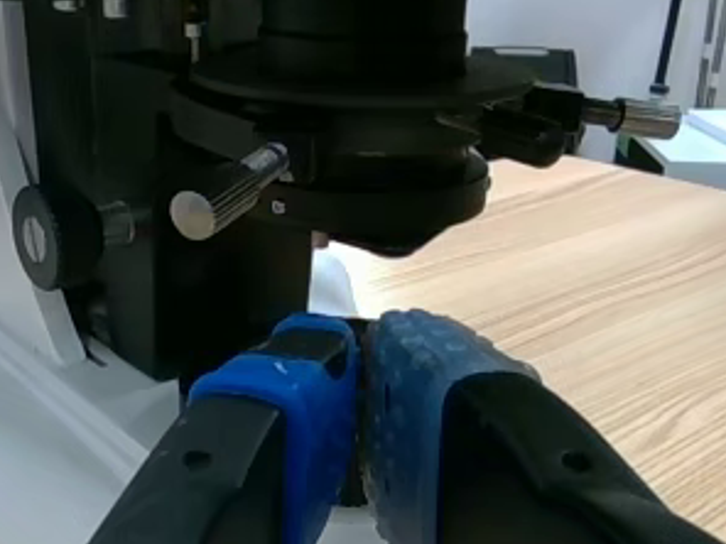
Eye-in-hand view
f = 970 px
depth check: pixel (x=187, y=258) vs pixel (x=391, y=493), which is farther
pixel (x=187, y=258)
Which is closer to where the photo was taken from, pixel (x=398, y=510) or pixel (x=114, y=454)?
pixel (x=398, y=510)
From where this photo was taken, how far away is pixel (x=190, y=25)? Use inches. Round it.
7 inches
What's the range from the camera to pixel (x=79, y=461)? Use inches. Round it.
8 inches
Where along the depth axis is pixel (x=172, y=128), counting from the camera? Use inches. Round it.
7 inches
